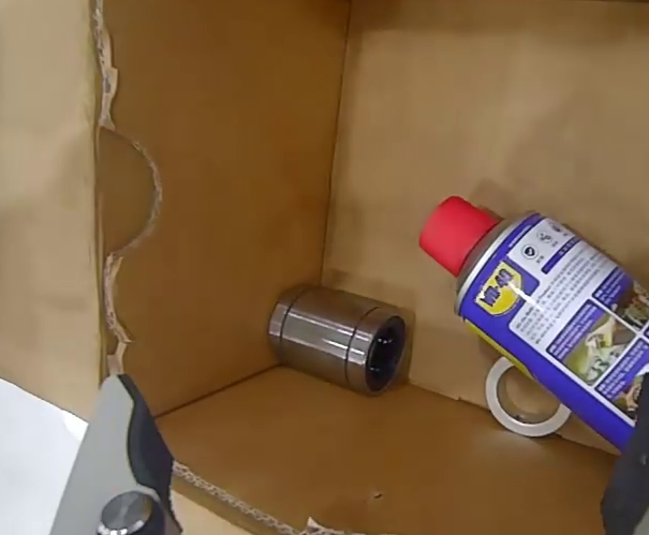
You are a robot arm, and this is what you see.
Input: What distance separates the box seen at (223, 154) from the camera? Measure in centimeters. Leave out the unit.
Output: 26.9
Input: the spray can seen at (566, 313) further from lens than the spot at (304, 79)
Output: no
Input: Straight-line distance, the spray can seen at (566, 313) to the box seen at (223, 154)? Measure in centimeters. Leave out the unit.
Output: 17.8
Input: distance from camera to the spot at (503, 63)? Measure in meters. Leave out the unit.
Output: 0.258
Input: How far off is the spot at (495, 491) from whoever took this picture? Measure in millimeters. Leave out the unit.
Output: 224
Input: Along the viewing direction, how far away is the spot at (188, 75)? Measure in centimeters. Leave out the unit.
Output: 24.2
